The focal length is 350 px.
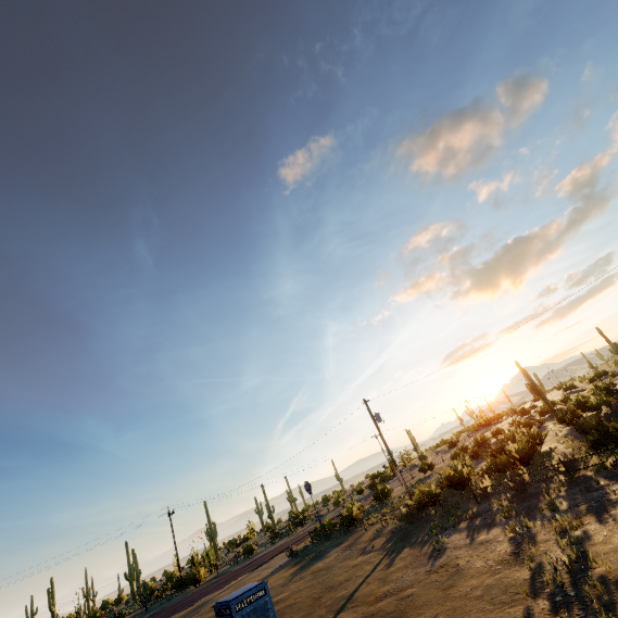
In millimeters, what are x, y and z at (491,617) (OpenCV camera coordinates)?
(4352, 7411, 8102)

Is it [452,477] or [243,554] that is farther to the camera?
[243,554]

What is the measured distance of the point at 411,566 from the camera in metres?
13.9

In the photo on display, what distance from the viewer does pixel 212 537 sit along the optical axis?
180ft

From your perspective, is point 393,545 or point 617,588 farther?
point 393,545

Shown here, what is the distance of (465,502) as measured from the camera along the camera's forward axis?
20824 millimetres

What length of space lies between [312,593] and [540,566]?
11.0 meters

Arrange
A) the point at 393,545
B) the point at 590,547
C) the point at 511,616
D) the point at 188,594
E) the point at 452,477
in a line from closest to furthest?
the point at 511,616 < the point at 590,547 < the point at 393,545 < the point at 452,477 < the point at 188,594

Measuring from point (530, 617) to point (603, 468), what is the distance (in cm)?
1148

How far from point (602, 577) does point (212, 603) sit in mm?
24913

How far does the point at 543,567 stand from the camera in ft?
30.7

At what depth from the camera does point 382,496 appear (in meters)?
36.1

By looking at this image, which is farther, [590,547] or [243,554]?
[243,554]

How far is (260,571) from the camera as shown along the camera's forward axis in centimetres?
2729

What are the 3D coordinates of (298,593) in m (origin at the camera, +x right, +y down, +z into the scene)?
(-0.55, 14.31, 16.85)

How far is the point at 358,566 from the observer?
17.1 m

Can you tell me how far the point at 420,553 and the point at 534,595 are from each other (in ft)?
25.5

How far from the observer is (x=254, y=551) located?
4158 cm

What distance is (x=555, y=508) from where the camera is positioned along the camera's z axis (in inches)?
514

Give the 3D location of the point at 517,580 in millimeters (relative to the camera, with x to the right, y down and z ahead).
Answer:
(5133, 6739, 8403)

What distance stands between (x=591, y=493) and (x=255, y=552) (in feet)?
129

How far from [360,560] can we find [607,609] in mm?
13842

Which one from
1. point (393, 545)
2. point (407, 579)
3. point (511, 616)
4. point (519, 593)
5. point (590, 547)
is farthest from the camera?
point (393, 545)
